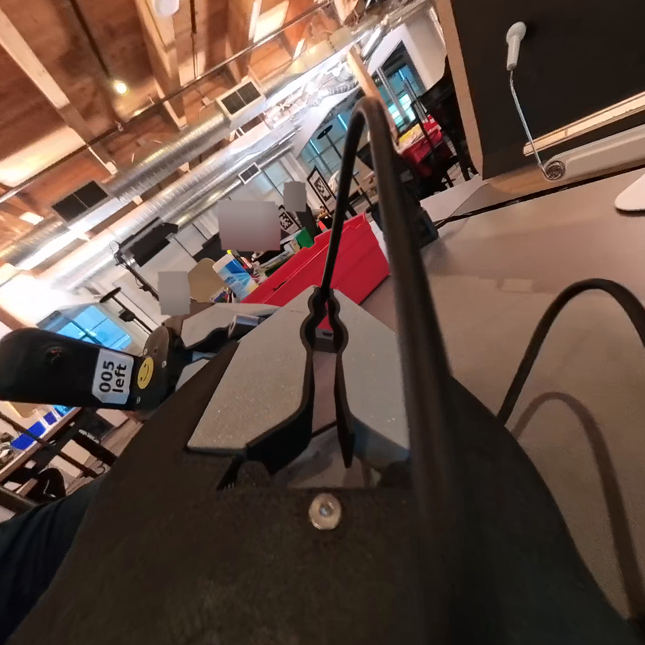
The segment joining the hub at 245,320 and point 557,387 has a length of seven inches.
The hub at 245,320 has a depth from the camera of seven inches.
Checking point 11,50 against point 525,357, the one with less depth is point 525,357.
The picture puts point 7,295 at a depth of one hundred seventy-two inches.
For point 338,283 versus point 557,387, closer to the camera is point 557,387.
The distance of point 484,432 from point 11,50 is about one hundred forty-seven inches.
Looking through the camera, point 137,44 is about one hundred twenty-four inches away.
